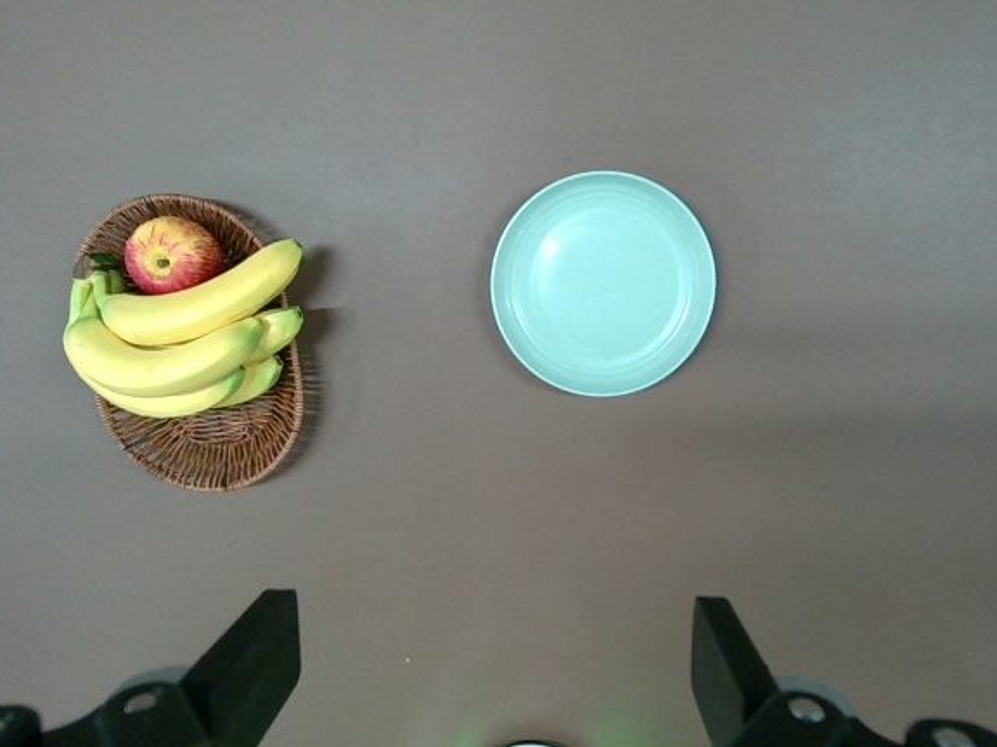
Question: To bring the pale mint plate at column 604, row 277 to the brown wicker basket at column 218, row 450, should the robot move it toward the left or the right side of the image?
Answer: left

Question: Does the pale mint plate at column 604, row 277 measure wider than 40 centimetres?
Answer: Nope

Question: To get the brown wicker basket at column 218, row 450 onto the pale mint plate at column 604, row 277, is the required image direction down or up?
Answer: up

